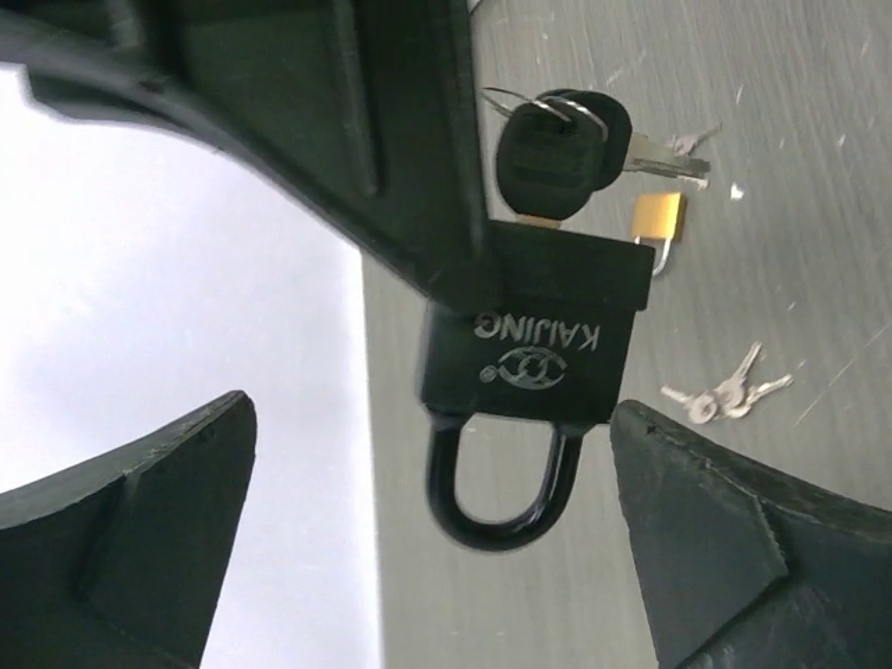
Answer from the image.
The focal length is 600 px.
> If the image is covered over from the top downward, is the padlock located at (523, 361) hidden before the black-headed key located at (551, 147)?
no
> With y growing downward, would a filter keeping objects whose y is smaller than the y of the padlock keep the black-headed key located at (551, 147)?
yes
